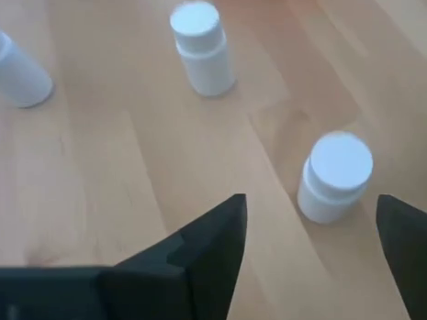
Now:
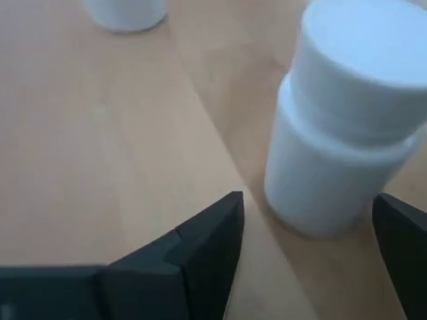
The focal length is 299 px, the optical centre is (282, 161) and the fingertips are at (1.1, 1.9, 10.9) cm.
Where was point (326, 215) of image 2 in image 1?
[325, 217]
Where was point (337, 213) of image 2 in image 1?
[330, 217]
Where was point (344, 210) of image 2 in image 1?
[333, 216]
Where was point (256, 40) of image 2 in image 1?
[293, 97]
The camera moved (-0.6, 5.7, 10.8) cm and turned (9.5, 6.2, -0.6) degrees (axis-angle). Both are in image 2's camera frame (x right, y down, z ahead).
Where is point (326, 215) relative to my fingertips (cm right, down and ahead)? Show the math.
Same point in image 1: (325, 217)
Lens distortion: small
With the camera's turn undone = (325, 217) rotated by (-9.5, -6.2, 0.6) degrees = (293, 270)
Disparity in y = 270 − 215 = 55 px
Pixels from centre = 270 − 161 = 109 px
Depth = (focal length × move down − pixels from centre × move ahead) / disparity = (299 × 5.7 − 109 × 10.8) / 55 = (1704.3 − 1177.2) / 55 = 527.1 / 55 = 9.6 cm
Right of the camera = (x − centre x) × depth / focal length = (326 − 282) × 9.6 / 299 = 1.4 cm
Down from the camera = (y − centre y) × depth / focal length = (215 − 161) × 9.6 / 299 = 1.7 cm
From the fingertips = (right, down, depth) − fingertips = (1.4, 1.7, 9.6) − (1.1, 1.9, 10.9) = (0.3, -0.2, -1.3) cm
Between the fingers? yes
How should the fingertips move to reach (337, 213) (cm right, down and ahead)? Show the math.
Same point in image 1: (330, 217)
Lens distortion: small
With the camera's turn undone = (330, 217) rotated by (-9.5, -6.2, 0.6) degrees = (298, 270)
Disparity in y = 270 − 213 = 57 px
Pixels from centre = 270 − 161 = 109 px
Depth = (focal length × move down − pixels from centre × move ahead) / disparity = (299 × 5.7 − 109 × 10.8) / 57 = (1704.3 − 1177.2) / 57 = 527.1 / 57 = 9.2 cm
Right of the camera = (x − centre x) × depth / focal length = (337 − 282) × 9.2 / 299 = 1.7 cm
Down from the camera = (y − centre y) × depth / focal length = (213 − 161) × 9.2 / 299 = 1.6 cm
From the fingertips = (right, down, depth) − fingertips = (1.7, 1.6, 9.2) − (1.1, 1.9, 10.9) = (0.6, -0.3, -1.7) cm
Between the fingers? yes
